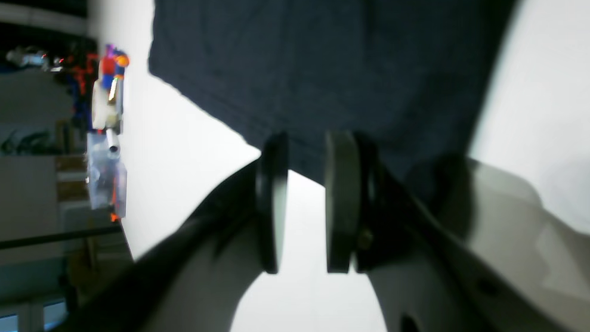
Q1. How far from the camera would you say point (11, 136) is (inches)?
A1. 131.0 in

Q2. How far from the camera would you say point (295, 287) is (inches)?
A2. 9.2 in

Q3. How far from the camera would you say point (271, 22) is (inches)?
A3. 9.2 in

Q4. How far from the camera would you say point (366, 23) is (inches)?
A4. 6.4 in

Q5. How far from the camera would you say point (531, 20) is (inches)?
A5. 4.1 in

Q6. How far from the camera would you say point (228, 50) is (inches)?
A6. 11.6 in

